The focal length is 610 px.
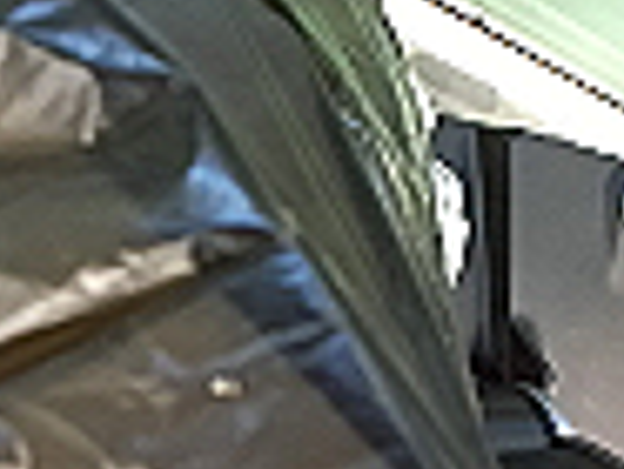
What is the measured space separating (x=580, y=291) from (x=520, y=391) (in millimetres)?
154

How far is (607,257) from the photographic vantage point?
0.613m

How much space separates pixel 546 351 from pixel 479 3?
0.525m

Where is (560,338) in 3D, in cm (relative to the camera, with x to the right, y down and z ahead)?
(24.7, 10.4, 58.6)

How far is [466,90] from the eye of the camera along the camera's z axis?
34.01 inches

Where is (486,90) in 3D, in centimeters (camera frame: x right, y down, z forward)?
(25.6, -21.2, 88.1)

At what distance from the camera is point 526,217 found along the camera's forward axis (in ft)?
1.903

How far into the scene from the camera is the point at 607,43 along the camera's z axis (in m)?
0.858

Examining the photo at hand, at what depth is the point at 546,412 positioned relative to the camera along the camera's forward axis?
0.481 metres

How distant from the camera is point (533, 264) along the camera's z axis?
57.8cm

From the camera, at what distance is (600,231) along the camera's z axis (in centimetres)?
61.1

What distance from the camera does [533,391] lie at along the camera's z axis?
1.668 feet

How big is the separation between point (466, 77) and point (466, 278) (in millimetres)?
389
